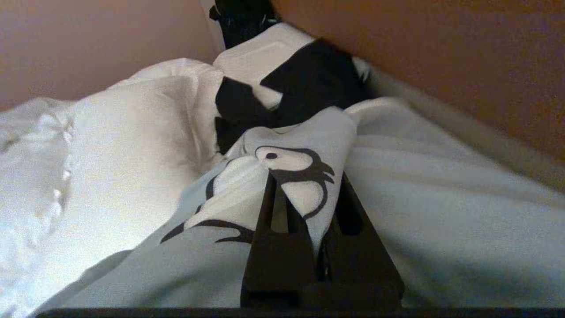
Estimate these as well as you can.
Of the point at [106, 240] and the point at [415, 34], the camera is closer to the point at [415, 34].
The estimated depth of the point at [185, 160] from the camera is 74.1 centimeters.
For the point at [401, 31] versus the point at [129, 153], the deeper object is the point at [129, 153].
